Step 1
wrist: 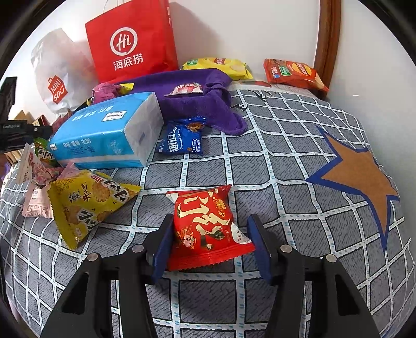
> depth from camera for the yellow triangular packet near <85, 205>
3.6 inches.
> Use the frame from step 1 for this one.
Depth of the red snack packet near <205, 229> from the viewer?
3.8 inches.
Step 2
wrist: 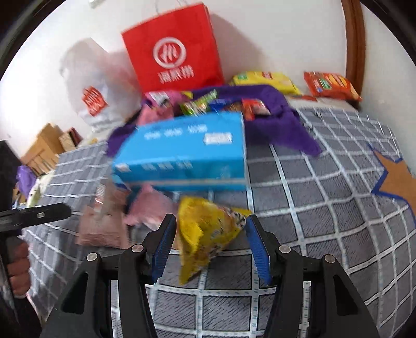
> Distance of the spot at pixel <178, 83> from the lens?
14.4 inches.
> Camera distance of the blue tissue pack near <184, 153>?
5.9 inches.
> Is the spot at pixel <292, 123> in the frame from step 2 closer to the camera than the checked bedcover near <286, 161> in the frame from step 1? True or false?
False.
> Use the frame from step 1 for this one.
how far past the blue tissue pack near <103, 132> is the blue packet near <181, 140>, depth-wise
1.8 inches.
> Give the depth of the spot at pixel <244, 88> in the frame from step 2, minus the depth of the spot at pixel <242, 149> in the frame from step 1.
6.7 inches.
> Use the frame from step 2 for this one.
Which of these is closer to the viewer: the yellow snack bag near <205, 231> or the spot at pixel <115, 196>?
The yellow snack bag near <205, 231>.
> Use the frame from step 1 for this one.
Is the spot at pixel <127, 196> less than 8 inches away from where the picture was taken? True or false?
True.
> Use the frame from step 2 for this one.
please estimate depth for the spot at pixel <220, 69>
13.8 inches.
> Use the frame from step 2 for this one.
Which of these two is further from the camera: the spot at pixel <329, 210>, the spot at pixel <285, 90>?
The spot at pixel <285, 90>.
